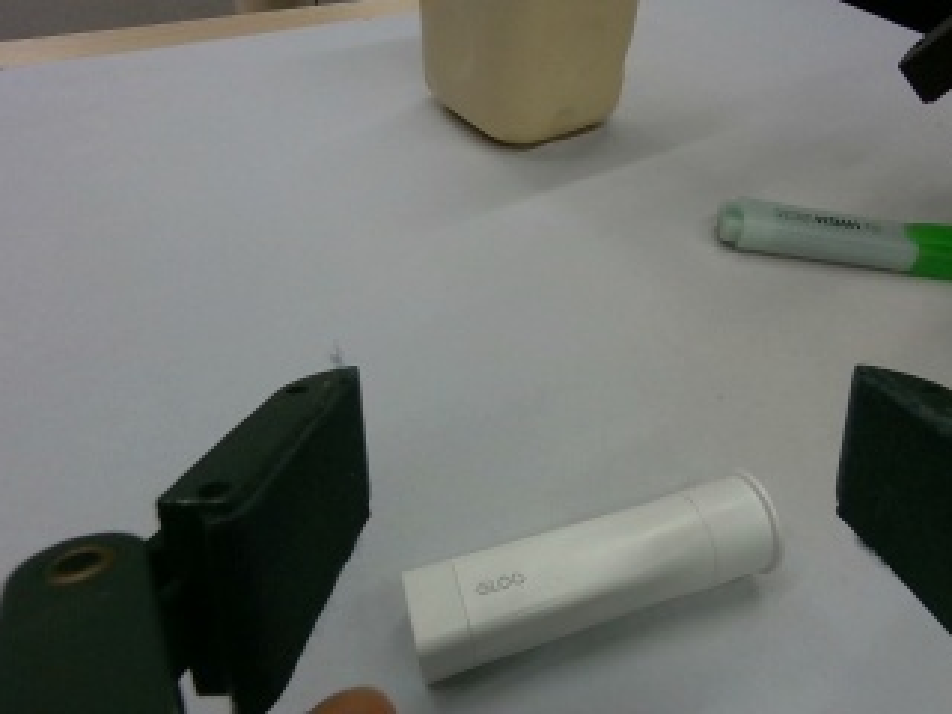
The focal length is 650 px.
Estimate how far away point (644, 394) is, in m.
0.209
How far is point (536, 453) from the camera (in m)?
0.187
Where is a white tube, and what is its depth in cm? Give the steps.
Location: (593, 575)
Edge pixels: (411, 630), (772, 510)
Apparent size = sqrt((772 - 411)**2 + (630 - 510)**2) = 380 px
Physical size ~ 8.6 cm
Depth = focal length * physical size / apparent size = 650 * 8.6 / 380 = 14.7 cm
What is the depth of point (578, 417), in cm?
19.9
